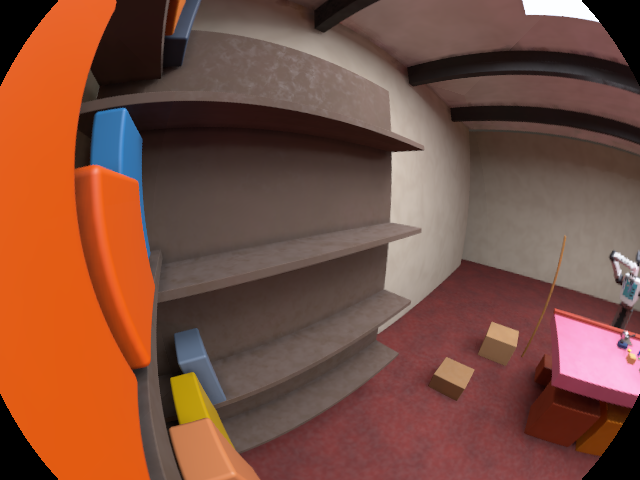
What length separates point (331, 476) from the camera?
31.77 inches

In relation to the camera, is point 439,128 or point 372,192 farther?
point 439,128

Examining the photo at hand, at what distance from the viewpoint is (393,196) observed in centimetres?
204.6

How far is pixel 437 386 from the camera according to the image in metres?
1.456

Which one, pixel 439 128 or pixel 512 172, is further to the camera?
pixel 512 172

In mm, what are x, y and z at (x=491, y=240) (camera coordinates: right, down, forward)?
(4361, 13, 4220)

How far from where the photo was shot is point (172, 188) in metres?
0.590

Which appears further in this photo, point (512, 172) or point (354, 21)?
point (512, 172)

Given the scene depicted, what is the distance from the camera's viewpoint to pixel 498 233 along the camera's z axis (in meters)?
4.041

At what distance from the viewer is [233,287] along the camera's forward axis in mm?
803

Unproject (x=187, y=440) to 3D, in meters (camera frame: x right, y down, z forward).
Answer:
(-0.232, 0.351, 0.202)

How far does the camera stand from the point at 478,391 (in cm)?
129.8

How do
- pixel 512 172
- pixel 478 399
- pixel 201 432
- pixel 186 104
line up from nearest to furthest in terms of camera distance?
pixel 201 432 < pixel 186 104 < pixel 478 399 < pixel 512 172

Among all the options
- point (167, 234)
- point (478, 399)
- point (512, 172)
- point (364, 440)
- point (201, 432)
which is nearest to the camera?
point (201, 432)

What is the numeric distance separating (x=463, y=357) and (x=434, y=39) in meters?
3.398

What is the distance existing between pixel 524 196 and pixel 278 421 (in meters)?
5.985

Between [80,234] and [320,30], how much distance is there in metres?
1.938

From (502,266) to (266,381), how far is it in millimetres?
5878

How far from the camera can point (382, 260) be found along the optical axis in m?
1.415

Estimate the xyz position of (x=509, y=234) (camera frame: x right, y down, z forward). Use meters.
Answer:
(4.651, -0.135, 3.797)

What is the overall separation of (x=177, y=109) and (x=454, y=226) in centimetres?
439.5

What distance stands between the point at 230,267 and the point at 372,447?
166.6 cm

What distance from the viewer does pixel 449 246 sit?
141.52 inches
